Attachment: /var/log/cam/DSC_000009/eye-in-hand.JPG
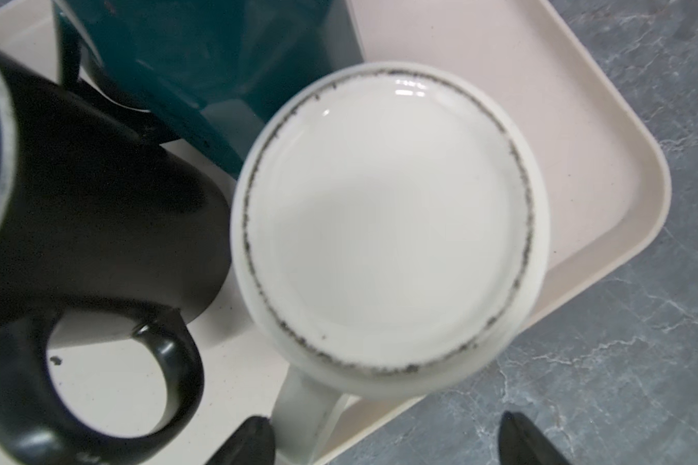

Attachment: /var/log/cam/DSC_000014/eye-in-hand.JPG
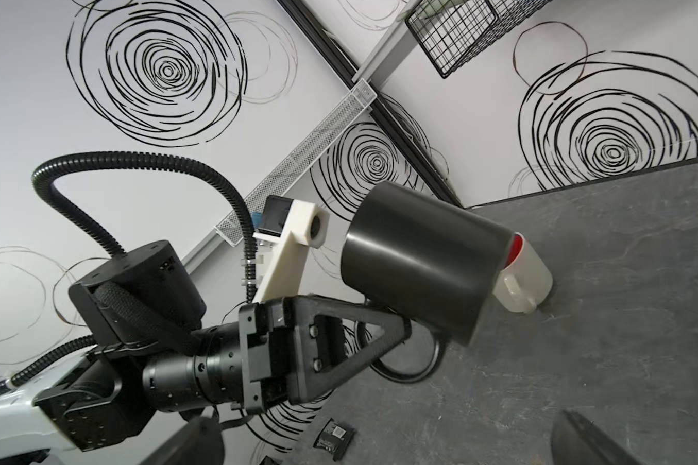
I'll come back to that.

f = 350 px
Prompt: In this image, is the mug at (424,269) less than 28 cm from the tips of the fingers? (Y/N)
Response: Y

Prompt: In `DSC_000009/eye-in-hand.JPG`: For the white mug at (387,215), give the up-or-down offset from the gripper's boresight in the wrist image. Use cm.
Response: 5.4 cm up

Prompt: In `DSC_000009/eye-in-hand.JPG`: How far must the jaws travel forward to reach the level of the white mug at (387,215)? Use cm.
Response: 1.4 cm

